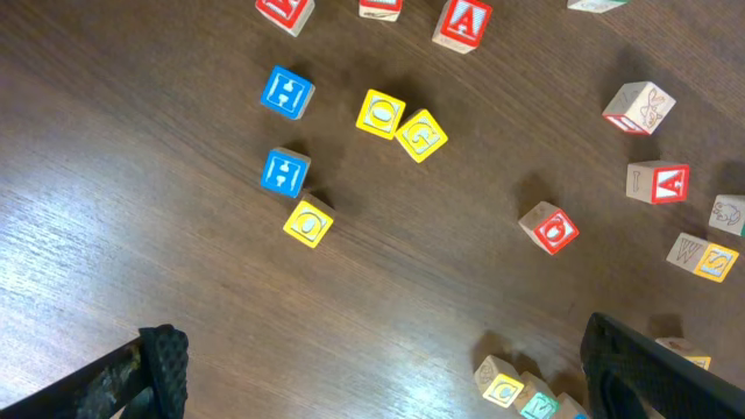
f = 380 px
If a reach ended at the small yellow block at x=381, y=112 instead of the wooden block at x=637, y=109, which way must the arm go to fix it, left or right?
right
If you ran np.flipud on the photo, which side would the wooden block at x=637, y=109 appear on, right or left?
right
